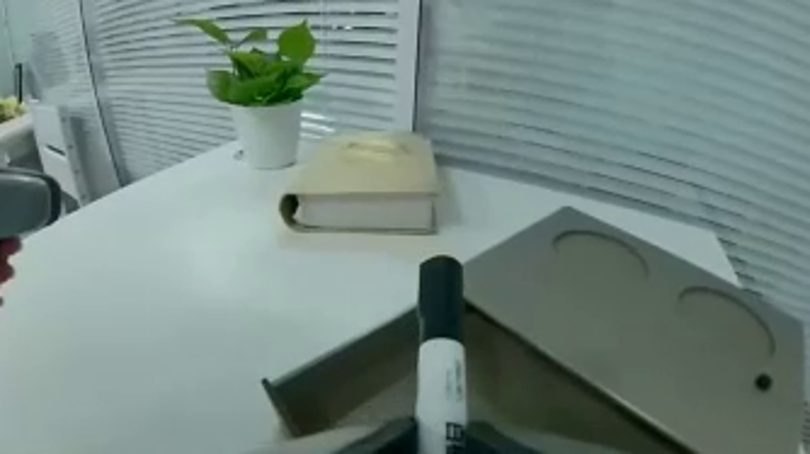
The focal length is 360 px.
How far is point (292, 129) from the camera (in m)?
0.47
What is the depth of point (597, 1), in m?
0.38
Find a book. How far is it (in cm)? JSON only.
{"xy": [360, 183], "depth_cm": 35.9}
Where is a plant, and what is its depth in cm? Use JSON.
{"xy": [258, 78], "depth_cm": 41.0}
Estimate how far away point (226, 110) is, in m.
0.65
